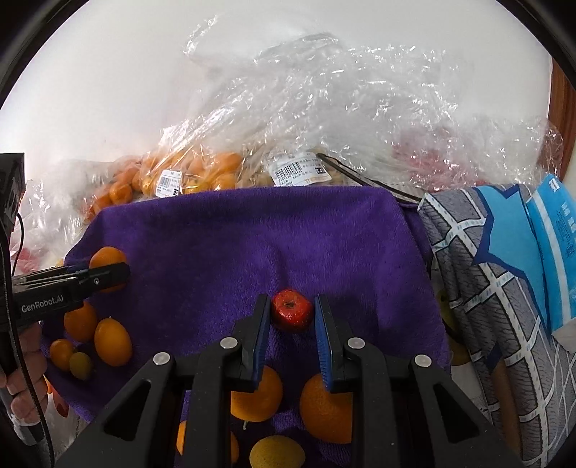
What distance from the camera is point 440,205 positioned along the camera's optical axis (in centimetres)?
12.2

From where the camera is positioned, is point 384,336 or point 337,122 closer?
point 384,336

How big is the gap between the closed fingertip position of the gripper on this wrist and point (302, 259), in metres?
0.04

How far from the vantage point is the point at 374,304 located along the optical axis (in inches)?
5.10

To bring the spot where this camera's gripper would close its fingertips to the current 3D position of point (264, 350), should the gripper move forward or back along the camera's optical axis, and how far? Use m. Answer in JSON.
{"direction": "back", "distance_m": 0.045}

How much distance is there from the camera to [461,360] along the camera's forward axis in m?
0.10

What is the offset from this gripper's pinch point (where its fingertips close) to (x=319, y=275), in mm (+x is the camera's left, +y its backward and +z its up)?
(-18, -23, 15)

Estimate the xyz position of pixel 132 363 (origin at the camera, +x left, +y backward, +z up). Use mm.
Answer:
(121, -116, -89)

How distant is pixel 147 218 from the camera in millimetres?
199

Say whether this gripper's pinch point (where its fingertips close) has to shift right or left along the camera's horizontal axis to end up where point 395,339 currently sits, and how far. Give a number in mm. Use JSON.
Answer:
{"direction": "right", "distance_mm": 54}

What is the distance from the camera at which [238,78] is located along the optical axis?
218 mm

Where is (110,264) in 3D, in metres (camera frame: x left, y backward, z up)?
(0.151, -0.138, -0.016)

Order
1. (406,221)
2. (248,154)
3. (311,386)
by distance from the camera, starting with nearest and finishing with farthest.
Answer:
(311,386) < (406,221) < (248,154)

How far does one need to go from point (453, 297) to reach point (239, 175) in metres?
0.22

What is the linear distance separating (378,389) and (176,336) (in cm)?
13.7

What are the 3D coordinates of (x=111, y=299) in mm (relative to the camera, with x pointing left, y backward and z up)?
(172, -154, -52)

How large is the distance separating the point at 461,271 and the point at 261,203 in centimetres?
15.9

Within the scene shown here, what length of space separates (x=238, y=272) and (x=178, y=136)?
0.24m

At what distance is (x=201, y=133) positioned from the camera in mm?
254

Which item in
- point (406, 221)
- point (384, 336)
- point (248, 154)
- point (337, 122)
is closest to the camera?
point (384, 336)

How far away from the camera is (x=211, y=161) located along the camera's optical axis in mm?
230

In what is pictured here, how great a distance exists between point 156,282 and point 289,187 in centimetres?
14.1

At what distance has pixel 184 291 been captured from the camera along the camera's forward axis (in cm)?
15.8

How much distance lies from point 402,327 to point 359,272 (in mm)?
51

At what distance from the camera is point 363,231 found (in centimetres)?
15.7

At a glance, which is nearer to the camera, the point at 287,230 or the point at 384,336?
the point at 384,336

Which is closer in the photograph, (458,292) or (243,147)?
(458,292)
